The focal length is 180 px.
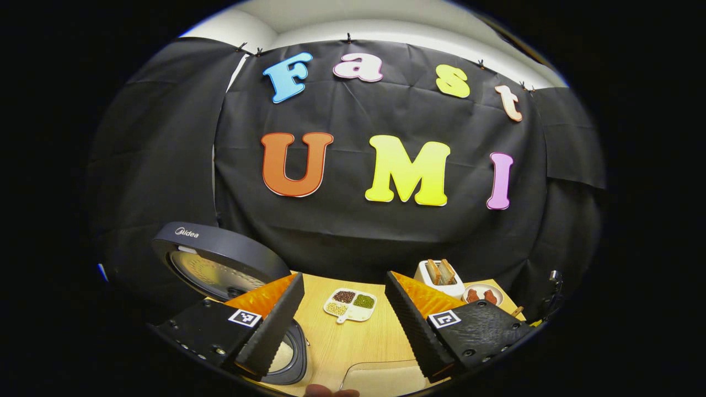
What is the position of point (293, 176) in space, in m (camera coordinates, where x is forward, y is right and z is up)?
(0.697, -0.242, 0.118)

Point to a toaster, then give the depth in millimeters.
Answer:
(440, 279), 407 millimeters

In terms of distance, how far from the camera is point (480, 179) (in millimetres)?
608

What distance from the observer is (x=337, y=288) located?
1.875 ft

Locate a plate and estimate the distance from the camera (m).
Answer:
[480, 292], 0.460 m

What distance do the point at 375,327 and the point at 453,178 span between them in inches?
27.08

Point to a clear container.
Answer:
(381, 375)

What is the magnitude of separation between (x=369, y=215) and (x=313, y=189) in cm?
25.6

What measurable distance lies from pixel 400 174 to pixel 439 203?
219 millimetres

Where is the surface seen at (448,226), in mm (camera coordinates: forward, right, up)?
(665, 410, -125)

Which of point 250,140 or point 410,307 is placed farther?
point 250,140

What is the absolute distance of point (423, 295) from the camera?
9.7 cm

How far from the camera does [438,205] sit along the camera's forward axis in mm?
674

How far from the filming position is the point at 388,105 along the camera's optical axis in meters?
0.629

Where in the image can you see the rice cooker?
(286,358)

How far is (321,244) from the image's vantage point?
2.316ft

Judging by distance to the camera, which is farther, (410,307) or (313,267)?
(313,267)

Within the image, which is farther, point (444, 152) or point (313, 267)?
point (313, 267)

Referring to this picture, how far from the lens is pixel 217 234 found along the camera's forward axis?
0.141m

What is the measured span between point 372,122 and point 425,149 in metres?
0.251

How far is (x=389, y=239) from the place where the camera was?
2.273ft

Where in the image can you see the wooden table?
[359,342]
